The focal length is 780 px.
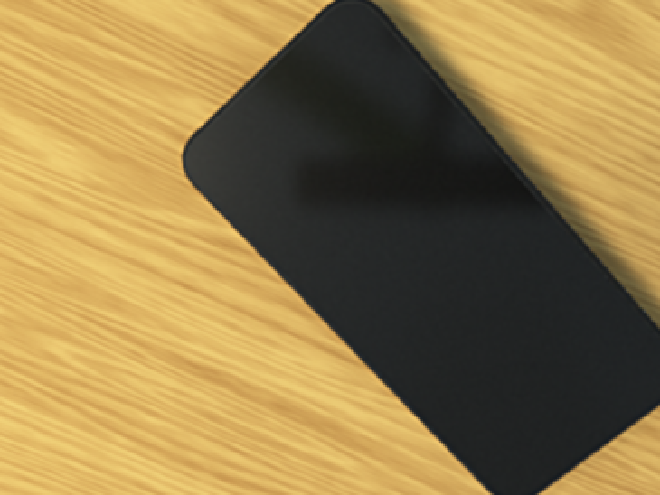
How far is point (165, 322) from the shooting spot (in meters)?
0.260

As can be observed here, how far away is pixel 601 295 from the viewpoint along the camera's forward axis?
22.8 centimetres

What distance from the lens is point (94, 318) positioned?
0.263m

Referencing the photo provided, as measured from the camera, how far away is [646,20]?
21.3 centimetres

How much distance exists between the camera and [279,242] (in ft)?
0.780

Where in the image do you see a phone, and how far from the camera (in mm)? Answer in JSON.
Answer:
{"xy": [431, 253], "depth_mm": 232}

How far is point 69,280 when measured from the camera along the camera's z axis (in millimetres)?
260

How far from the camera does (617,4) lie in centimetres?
21.3

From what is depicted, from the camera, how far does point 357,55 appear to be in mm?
219

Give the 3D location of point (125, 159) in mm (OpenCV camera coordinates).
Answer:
(-62, -27, 246)
